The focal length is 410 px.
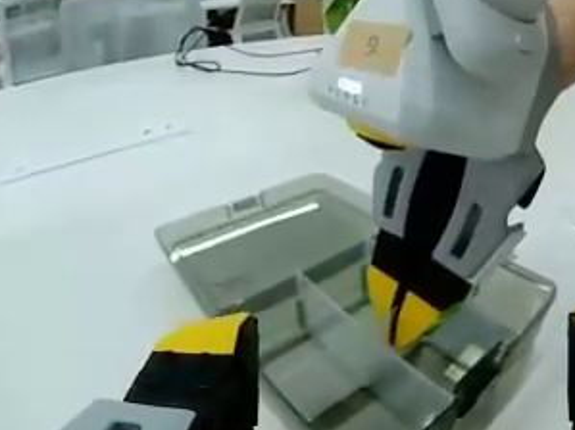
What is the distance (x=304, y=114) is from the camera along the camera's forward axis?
0.605 meters

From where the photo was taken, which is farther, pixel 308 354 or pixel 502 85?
pixel 308 354

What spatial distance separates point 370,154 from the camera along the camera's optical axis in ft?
1.557

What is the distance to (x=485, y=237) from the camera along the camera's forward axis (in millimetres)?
152

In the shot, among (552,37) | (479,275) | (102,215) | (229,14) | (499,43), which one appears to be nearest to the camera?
(499,43)

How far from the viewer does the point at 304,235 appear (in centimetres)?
30.4

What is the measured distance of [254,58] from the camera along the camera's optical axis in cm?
96.5

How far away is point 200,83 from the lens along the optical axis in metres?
0.776

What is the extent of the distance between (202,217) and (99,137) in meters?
0.334

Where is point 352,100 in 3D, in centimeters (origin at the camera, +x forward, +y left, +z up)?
(11.5, -1.9, 3.4)

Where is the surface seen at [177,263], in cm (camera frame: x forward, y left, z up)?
(27.8, 7.8, -3.6)

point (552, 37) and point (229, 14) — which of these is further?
point (229, 14)

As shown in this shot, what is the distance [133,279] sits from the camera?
1.003 ft

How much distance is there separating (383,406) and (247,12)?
3070mm

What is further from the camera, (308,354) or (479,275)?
(308,354)

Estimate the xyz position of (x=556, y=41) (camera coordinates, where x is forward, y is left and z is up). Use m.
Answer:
(0.112, -0.095, 0.062)

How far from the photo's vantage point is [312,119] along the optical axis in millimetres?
586

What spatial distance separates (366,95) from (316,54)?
973 millimetres

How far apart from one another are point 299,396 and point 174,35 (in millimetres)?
1135

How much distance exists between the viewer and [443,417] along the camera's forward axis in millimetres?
157

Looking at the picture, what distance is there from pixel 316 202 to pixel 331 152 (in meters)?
0.160

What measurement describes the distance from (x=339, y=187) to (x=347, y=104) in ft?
0.772

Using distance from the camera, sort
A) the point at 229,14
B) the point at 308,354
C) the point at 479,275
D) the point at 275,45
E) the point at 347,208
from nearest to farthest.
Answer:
1. the point at 479,275
2. the point at 308,354
3. the point at 347,208
4. the point at 275,45
5. the point at 229,14
